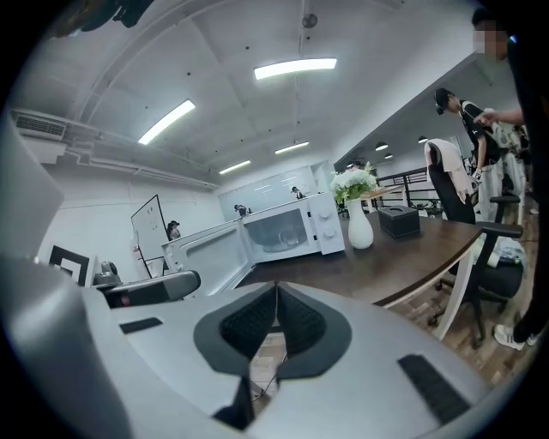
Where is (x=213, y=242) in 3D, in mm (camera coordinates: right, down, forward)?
(-232, 84, 440)

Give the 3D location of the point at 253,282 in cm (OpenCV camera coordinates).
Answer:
(-9.1, 24.6, 47.0)

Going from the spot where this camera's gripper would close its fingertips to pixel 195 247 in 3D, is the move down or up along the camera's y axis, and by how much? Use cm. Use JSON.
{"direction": "down", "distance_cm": 3.4}

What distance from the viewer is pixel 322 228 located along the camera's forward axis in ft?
1.609

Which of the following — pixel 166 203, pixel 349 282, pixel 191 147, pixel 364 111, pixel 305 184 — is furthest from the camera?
pixel 305 184

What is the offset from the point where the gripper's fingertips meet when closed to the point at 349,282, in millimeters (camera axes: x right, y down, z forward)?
(211, 125, 209)

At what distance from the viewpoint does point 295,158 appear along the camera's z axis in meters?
5.167

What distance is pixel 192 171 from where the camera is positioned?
4.211 m

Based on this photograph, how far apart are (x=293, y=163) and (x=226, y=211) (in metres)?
3.616

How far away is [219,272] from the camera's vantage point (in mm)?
425

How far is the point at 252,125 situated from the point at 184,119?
81.57 inches

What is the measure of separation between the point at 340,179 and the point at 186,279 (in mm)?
503

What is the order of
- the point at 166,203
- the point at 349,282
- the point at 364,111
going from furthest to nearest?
the point at 166,203
the point at 364,111
the point at 349,282

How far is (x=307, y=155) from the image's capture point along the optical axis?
5.090 m

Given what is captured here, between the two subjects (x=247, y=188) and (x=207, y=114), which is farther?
(x=247, y=188)

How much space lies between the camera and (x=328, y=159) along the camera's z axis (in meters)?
4.989

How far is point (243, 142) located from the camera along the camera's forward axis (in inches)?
175.02

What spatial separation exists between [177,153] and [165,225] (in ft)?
11.359

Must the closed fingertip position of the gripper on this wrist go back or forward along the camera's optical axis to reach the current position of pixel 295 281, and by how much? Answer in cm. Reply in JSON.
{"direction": "forward", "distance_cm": 30.1}

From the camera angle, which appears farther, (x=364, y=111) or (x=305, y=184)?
(x=305, y=184)

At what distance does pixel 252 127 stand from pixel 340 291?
4.853 m

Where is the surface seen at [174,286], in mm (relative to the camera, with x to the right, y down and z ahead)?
(-105, 69, 103)

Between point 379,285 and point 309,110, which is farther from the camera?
point 309,110

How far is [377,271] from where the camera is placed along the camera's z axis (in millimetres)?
307

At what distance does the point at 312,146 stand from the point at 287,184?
2.028m

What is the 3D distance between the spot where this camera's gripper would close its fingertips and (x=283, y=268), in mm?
445

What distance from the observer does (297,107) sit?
10.628 ft
